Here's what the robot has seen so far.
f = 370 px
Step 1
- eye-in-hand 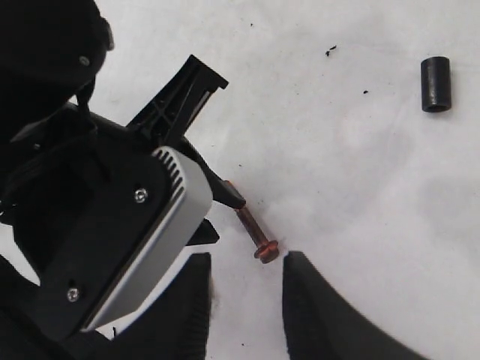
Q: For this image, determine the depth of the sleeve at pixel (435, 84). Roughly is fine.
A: 9 in, roughly.
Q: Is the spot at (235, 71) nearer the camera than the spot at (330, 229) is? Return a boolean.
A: false
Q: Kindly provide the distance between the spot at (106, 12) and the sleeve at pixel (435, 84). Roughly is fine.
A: approx 12 in
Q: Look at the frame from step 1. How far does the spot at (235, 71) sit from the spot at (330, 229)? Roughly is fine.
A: roughly 6 in
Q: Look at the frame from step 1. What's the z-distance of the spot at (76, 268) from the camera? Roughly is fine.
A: It's about 5 in away.
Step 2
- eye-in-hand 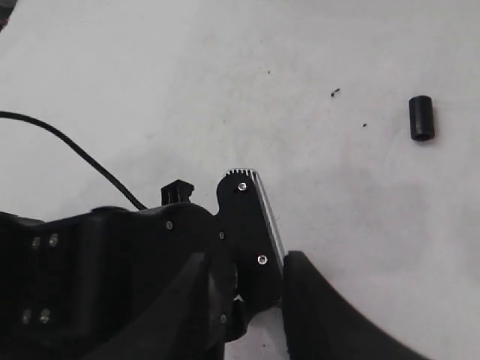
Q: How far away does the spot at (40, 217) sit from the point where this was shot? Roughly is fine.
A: About 18 in.
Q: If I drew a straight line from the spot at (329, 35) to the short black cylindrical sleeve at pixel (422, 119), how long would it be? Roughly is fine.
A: Approximately 5 in.
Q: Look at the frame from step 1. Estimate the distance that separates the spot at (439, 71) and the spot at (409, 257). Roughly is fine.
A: About 5 in.
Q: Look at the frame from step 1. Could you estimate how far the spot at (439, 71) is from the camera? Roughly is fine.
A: Roughly 9 in from the viewpoint.
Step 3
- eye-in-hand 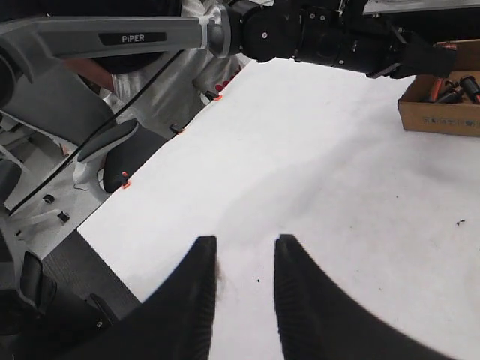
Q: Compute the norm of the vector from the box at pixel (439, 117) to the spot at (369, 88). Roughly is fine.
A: 7 in
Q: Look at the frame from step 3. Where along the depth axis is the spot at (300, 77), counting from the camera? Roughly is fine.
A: 30 in or so.
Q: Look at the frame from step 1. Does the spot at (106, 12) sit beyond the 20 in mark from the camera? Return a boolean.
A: false
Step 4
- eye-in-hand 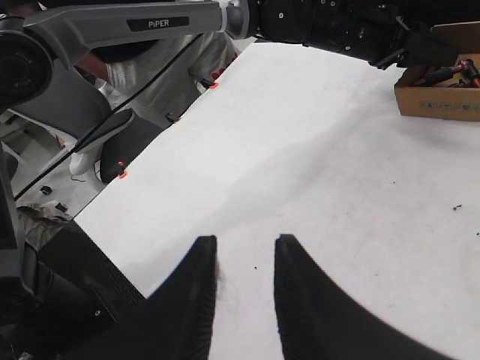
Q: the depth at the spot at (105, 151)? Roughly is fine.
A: Roughly 62 in.
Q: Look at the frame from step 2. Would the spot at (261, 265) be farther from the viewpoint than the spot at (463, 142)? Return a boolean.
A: false
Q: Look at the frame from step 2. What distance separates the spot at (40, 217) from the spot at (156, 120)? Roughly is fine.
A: Roughly 7 in in a straight line.
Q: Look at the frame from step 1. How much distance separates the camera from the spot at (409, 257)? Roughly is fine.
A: Approximately 9 in.
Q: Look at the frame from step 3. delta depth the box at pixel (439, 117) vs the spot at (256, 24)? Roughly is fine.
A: by 3 in
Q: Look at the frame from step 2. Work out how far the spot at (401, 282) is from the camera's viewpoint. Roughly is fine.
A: Somewhere near 11 in.
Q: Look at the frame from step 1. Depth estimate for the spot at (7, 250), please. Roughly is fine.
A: Depth: 15 in.
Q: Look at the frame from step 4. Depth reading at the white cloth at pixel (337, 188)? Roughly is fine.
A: Estimated at 19 in.
